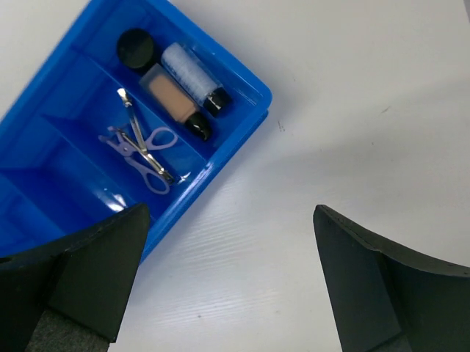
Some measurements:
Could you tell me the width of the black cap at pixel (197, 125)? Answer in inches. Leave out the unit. 1.2
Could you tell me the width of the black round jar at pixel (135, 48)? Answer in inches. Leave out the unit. 1.7
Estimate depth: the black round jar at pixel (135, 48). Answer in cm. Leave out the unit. 31.9
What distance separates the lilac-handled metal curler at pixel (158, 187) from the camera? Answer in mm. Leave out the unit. 352
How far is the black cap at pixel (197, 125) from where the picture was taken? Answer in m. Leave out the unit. 0.321
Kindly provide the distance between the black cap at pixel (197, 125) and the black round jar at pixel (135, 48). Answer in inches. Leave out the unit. 4.4
